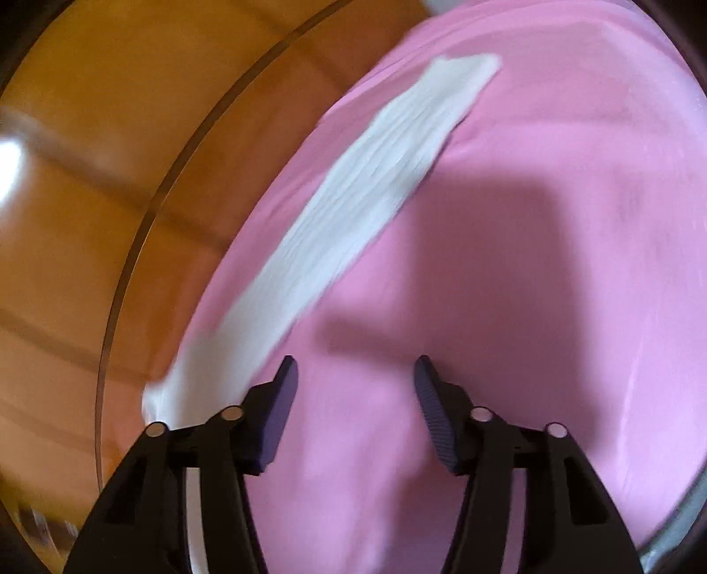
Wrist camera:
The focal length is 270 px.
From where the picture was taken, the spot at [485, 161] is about 13.4 cm away.
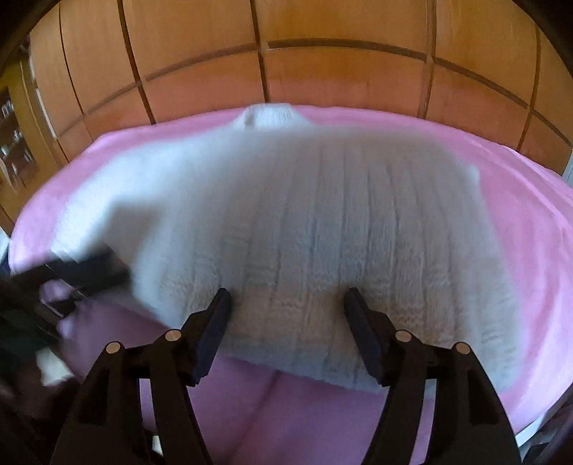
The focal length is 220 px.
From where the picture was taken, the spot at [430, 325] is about 9.5 cm away.
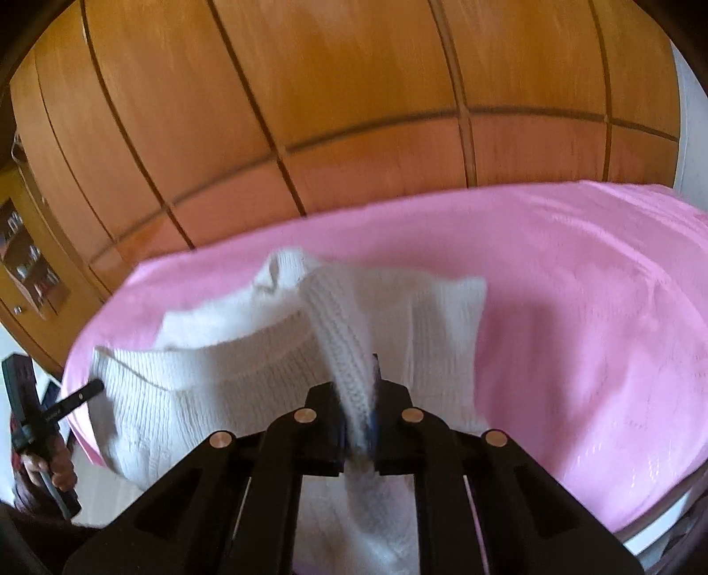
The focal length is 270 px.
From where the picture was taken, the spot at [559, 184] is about 40.9 cm away.
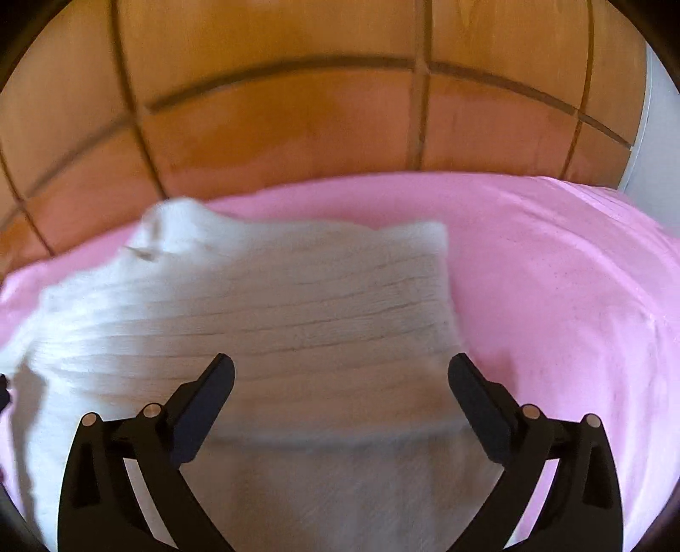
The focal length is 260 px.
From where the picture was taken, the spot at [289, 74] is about 23.2 cm away.
